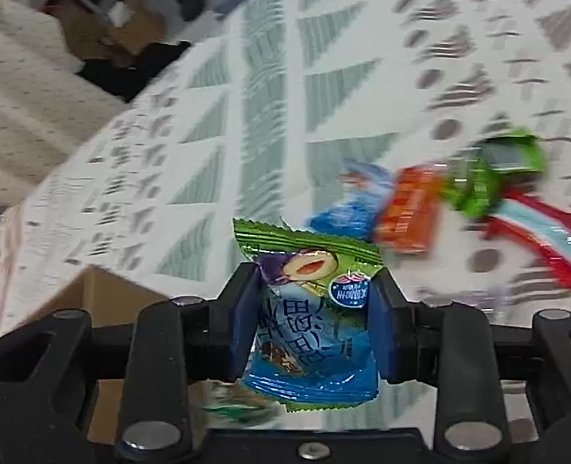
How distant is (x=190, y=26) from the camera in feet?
6.46

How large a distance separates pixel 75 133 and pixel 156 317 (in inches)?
42.45

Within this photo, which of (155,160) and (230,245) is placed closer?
(230,245)

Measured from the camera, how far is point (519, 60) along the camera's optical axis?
0.978 feet

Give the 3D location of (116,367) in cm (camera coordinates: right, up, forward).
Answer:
(-3.1, -2.5, 9.5)

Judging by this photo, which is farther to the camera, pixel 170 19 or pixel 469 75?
pixel 170 19

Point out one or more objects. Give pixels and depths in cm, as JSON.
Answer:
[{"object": "green packet", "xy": [497, 169], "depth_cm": 26.1}, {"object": "blue packet", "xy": [347, 210], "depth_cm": 31.6}, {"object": "red bar", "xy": [544, 248], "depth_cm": 23.4}, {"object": "orange packet", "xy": [409, 217], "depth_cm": 29.0}]

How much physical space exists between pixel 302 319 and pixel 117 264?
45.8 cm

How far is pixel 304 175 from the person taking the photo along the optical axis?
1.297 feet

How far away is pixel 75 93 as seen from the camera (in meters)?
1.04

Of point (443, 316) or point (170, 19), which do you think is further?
point (170, 19)

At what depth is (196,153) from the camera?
0.54 meters

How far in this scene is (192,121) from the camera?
0.58 metres

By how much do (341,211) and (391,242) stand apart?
0.04 meters

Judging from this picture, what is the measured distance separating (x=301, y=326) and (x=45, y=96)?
1.05 meters

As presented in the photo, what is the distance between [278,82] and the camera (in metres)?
0.49

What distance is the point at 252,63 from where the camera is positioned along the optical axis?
0.54 meters

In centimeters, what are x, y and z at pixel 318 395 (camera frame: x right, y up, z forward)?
(0.8, -4.2, 13.4)
